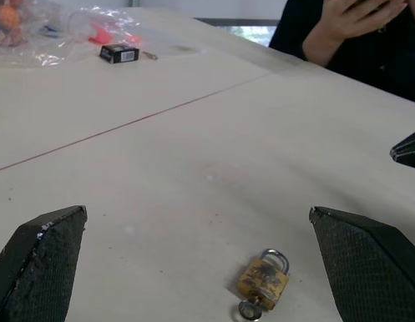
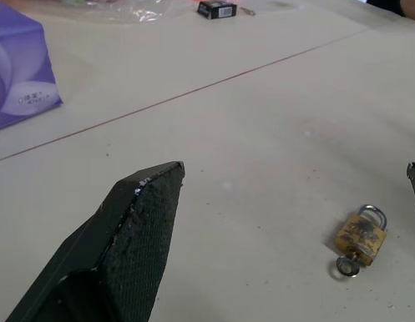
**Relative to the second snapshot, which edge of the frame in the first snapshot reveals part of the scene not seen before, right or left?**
right

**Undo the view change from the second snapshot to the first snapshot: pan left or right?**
left

